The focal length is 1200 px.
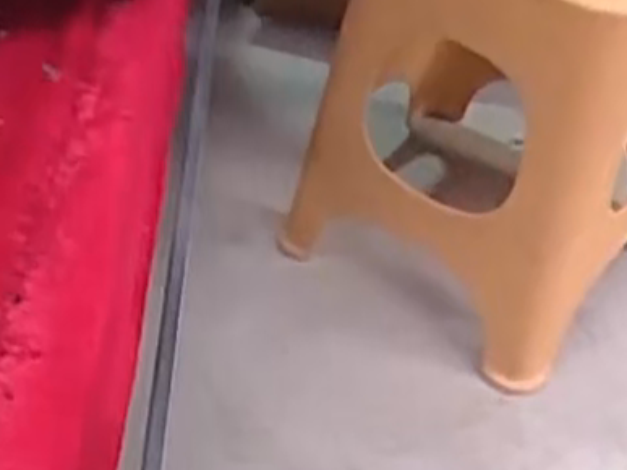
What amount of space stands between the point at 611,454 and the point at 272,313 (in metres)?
0.36

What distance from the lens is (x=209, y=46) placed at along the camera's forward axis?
4.080ft

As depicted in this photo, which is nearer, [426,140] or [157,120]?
[157,120]

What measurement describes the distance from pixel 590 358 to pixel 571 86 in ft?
1.13

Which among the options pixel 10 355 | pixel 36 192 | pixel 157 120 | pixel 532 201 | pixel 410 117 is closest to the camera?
pixel 10 355

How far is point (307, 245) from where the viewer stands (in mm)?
1243

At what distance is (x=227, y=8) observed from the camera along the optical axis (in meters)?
1.35

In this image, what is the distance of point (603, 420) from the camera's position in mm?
1256

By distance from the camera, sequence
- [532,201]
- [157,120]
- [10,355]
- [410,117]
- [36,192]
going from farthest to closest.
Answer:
1. [410,117]
2. [532,201]
3. [157,120]
4. [36,192]
5. [10,355]

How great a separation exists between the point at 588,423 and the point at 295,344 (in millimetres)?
302

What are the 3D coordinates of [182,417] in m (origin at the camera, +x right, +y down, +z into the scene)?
(-0.127, 0.176, 1.161)

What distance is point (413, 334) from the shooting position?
48.22 inches

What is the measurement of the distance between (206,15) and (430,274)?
34.8cm

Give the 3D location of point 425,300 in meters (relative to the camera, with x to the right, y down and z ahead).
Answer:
(0.112, 0.066, 1.250)

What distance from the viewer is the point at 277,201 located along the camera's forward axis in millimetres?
1407

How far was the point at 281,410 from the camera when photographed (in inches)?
45.98

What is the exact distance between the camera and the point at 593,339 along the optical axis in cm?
128.1

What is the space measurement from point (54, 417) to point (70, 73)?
0.17 metres

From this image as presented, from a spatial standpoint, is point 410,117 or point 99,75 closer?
point 99,75

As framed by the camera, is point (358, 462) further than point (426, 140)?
No

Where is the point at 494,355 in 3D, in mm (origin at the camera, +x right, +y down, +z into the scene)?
(179, 120, 1241)

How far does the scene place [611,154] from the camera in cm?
114.4

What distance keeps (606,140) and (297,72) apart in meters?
0.37
